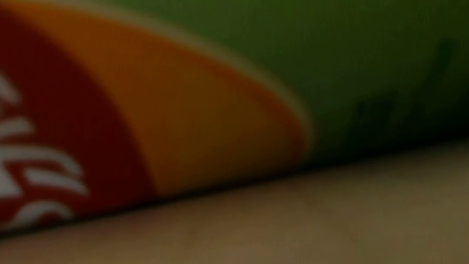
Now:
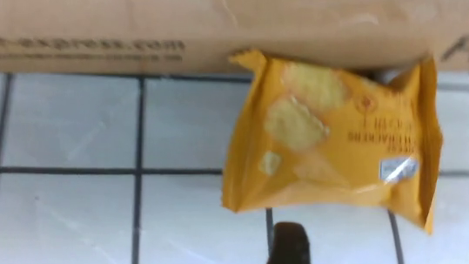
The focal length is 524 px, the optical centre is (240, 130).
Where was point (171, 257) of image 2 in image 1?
out of view
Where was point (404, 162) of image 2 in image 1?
out of view
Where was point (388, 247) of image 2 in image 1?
out of view
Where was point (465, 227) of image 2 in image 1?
out of view
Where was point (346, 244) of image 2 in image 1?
out of view
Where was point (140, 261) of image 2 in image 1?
out of view
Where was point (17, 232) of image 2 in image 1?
out of view
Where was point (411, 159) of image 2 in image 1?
out of view
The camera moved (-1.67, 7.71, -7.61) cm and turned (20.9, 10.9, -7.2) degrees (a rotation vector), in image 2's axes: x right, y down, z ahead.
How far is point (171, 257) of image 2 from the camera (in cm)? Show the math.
Same point in image 1: out of view, so can't triangulate
Depth ≈ 18.8 cm
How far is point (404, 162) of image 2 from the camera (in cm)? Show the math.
Same point in image 1: out of view, so can't triangulate
Depth ≈ 19.0 cm
